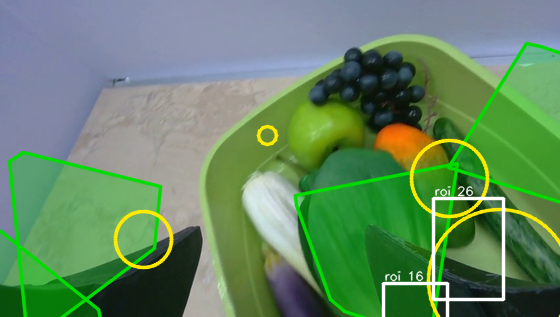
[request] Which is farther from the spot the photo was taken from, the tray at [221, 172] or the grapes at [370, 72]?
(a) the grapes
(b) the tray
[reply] (b) the tray
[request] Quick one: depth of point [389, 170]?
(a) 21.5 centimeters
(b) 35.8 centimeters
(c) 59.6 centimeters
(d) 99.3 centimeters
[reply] (a) 21.5 centimeters
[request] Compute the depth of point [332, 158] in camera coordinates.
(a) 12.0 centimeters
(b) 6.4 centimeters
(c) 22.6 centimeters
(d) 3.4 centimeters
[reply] (c) 22.6 centimeters
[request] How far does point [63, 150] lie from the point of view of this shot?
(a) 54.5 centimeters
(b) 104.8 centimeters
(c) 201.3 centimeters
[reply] (a) 54.5 centimeters
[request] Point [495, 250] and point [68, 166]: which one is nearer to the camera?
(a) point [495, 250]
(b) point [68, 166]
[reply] (a) point [495, 250]
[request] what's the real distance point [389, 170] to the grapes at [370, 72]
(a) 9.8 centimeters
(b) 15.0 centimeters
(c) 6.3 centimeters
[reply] (a) 9.8 centimeters
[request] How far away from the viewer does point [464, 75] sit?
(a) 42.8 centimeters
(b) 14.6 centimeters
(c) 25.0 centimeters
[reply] (c) 25.0 centimeters
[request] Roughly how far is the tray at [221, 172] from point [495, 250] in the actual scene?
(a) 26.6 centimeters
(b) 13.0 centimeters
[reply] (a) 26.6 centimeters
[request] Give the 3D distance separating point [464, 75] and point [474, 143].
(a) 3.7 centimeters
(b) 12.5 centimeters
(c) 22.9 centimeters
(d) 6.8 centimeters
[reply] (d) 6.8 centimeters
